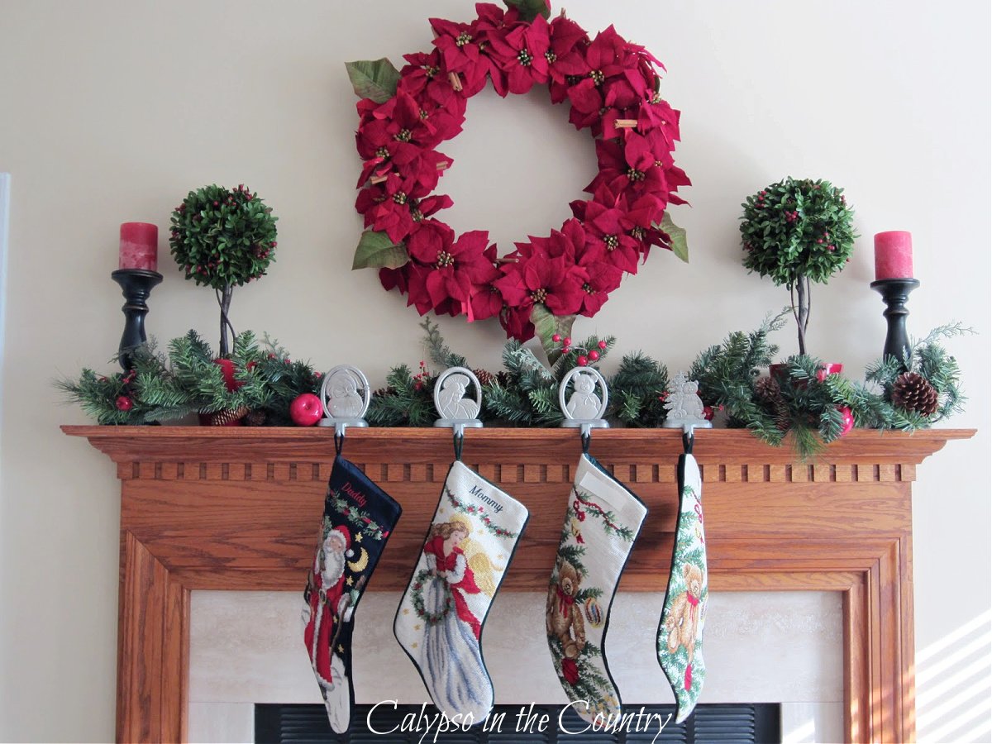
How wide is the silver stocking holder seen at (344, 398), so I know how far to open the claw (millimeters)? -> roughly 84 millimeters
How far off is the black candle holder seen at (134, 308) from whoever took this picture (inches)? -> Roughly 68.6 inches.
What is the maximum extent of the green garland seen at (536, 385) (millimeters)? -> close to 1558 millimeters
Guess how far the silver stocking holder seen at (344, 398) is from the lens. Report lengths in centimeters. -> The camera is 167.0 centimeters from the silver stocking holder seen at (344, 398).
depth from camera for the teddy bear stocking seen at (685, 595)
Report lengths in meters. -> Around 1.585 meters.
